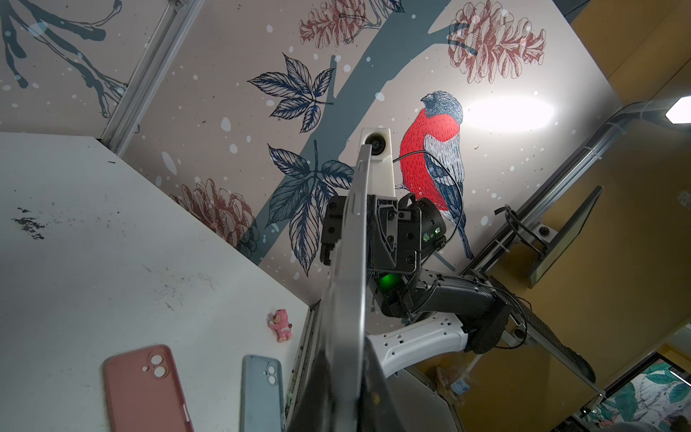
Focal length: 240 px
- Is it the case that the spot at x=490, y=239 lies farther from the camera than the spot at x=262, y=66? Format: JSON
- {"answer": true}
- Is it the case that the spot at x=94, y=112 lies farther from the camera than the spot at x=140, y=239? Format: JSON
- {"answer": true}
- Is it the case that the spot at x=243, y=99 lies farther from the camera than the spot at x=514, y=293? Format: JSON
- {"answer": false}
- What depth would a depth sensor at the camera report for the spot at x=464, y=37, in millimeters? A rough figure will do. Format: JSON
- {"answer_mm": 579}
